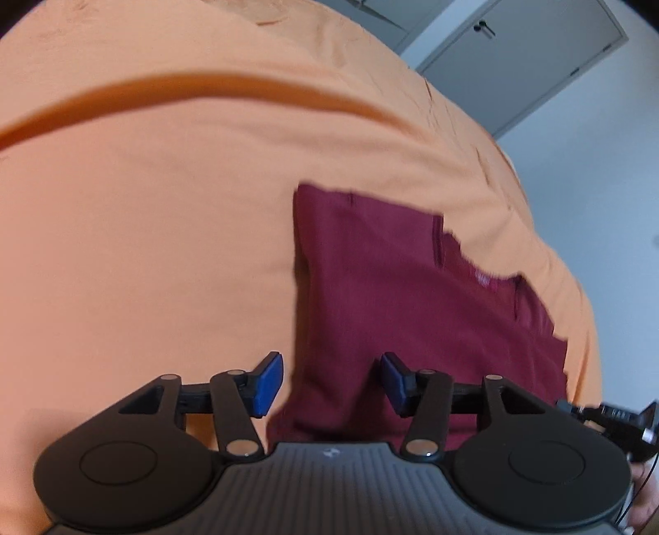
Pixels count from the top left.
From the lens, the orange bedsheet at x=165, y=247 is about 5 in away.
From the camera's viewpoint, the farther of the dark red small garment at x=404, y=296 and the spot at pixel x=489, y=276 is the spot at pixel x=489, y=276.
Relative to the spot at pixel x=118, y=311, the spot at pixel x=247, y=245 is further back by 2 in.
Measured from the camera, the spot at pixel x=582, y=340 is 17 in away.
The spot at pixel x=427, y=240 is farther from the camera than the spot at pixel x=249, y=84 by 2 in.
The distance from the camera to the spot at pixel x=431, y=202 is 11 in.
